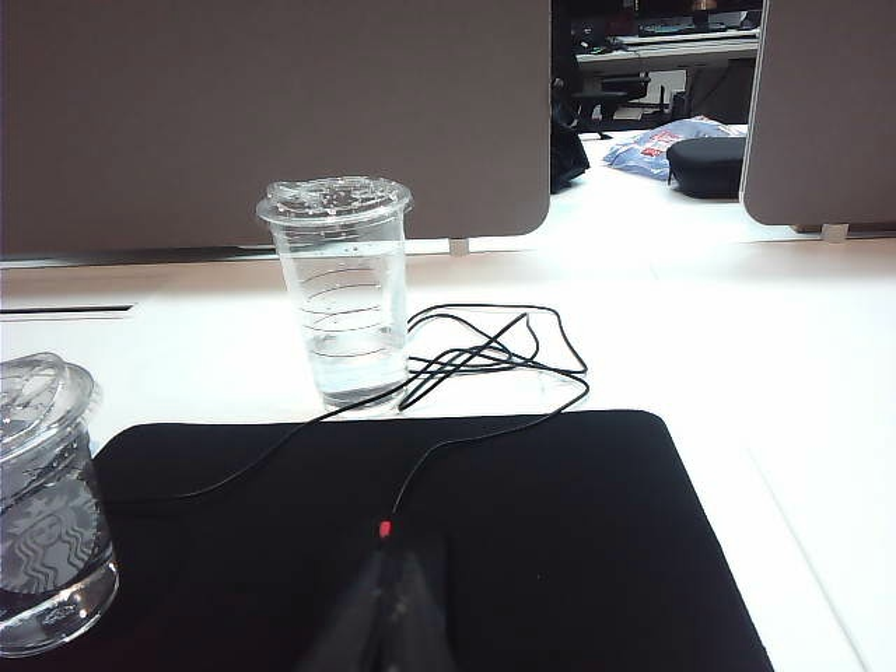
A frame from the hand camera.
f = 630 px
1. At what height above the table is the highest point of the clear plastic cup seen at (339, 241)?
Its top is 5.9 in up.
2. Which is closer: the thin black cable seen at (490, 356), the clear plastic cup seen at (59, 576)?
The clear plastic cup is closest.
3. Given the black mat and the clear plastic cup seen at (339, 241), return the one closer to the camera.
The black mat is the nearer one.
